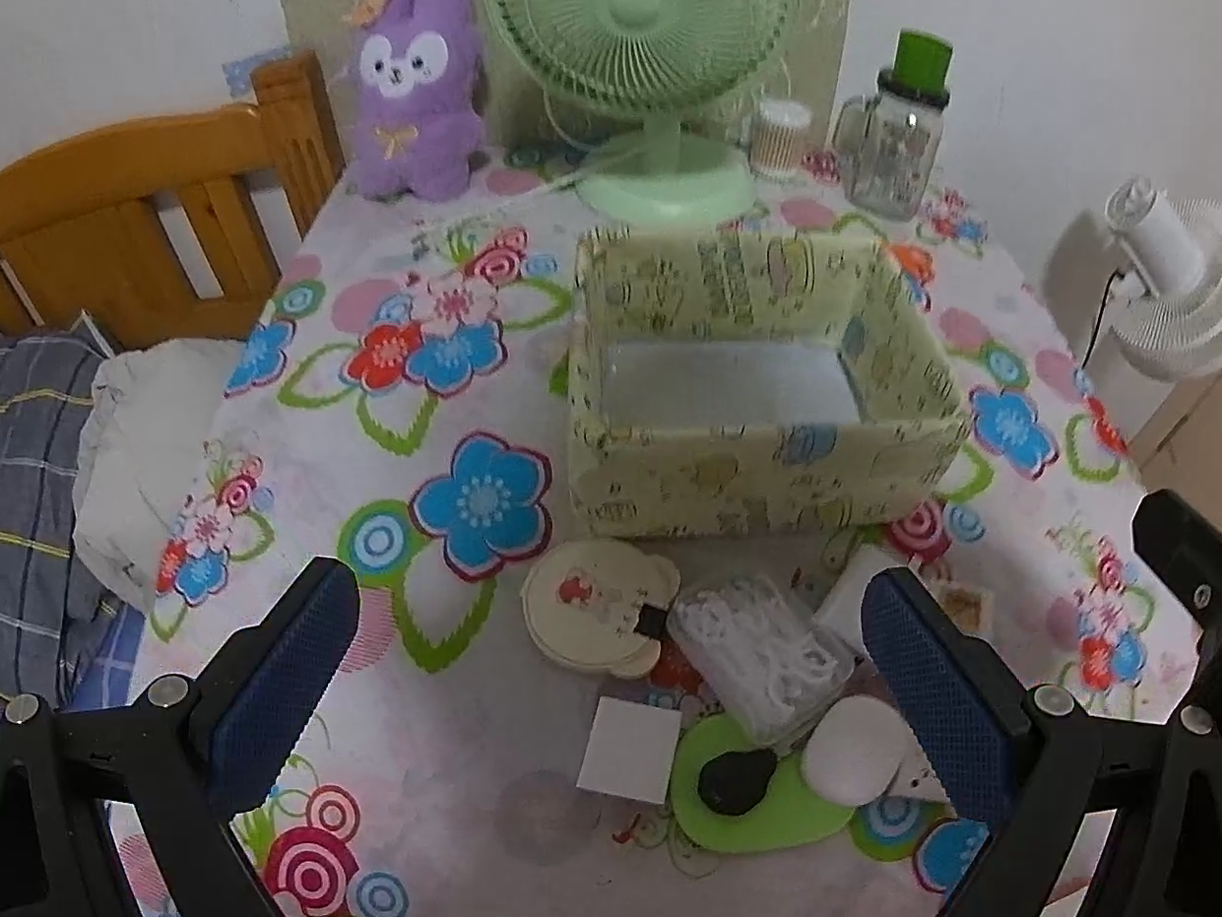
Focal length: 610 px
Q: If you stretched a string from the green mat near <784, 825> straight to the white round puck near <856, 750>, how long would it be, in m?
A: about 0.049 m
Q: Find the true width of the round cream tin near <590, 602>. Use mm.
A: about 62 mm
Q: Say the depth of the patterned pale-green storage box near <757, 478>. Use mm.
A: about 271 mm
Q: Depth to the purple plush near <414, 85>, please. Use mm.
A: about 480 mm
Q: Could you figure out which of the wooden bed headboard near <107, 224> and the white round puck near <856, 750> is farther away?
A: the wooden bed headboard
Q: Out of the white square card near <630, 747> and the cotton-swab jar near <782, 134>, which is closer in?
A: the white square card
